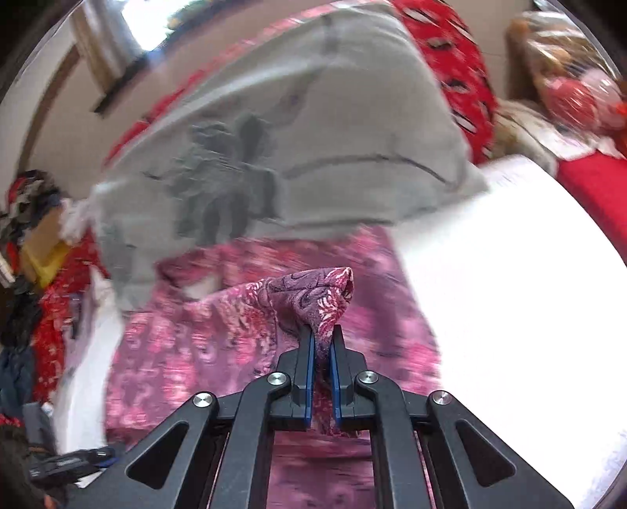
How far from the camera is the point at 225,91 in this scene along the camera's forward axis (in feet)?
0.65

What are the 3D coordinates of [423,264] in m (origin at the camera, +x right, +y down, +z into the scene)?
(0.105, -0.003, 0.220)

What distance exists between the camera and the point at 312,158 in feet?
0.73

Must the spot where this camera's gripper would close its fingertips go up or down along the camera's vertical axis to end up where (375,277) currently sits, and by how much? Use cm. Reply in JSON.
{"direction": "up", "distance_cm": 2.8}

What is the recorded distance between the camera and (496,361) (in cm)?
13.7

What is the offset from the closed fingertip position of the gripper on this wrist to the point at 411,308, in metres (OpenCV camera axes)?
(0.071, -0.004, 0.044)

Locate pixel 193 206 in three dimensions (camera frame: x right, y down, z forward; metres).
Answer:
(-0.146, -0.071, 0.254)

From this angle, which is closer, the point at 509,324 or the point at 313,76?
the point at 509,324

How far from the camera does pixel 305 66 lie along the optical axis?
0.589 ft

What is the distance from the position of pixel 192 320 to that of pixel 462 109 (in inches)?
18.33

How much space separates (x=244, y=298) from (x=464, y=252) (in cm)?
21.2

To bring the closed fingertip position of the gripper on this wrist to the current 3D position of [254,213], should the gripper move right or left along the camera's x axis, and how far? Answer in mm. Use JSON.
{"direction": "left", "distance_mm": 68}

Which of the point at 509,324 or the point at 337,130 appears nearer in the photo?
the point at 509,324

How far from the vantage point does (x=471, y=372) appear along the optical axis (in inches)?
5.59

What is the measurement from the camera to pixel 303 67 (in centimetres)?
18.0

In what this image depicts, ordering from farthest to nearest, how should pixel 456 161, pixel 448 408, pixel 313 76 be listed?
pixel 456 161
pixel 313 76
pixel 448 408

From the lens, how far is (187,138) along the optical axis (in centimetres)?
22.3

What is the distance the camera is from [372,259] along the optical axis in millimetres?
203

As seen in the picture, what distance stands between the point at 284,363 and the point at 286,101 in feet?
0.75

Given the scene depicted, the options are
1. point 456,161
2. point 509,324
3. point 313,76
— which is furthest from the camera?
point 456,161

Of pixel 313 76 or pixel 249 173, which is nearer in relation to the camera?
pixel 313 76

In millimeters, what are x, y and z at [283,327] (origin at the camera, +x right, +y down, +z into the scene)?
(-23, 42, 164)

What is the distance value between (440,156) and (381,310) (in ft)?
0.60

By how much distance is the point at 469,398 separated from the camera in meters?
0.13

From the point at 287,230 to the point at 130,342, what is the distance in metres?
0.26

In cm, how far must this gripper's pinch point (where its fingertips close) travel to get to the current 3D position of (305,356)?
3.8

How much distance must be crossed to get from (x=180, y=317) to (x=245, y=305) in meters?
0.11
